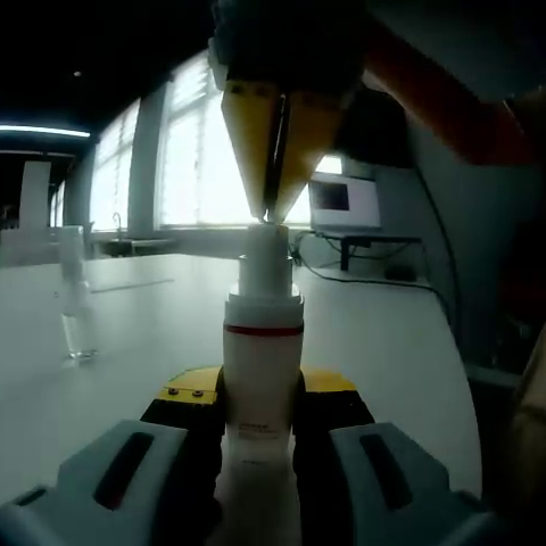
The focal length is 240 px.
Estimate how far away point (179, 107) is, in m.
1.893
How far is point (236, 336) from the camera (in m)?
0.083
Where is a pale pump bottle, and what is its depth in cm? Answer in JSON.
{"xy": [265, 306], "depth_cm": 7.8}
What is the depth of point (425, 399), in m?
0.120
